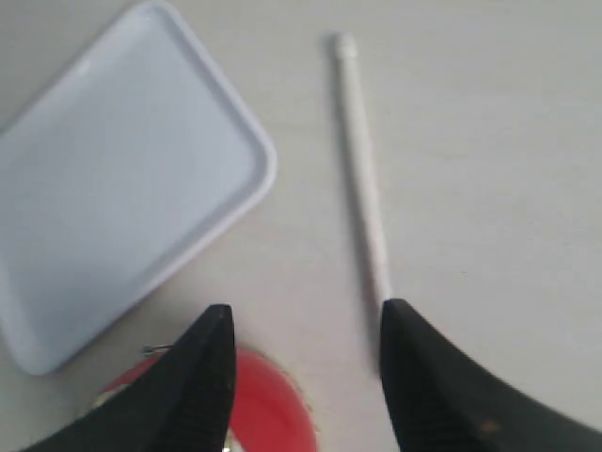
What's the distance from my viewpoint to point (x=541, y=285)? Answer: 257 mm
I'd like the distance from the camera to point (x=272, y=204). Answer: 312 mm
distance camera point (x=34, y=174) Answer: 380 mm
What's the depth of point (x=243, y=426) in this frame? Answer: 208 mm
the depth at point (x=79, y=425)? Answer: 69 mm
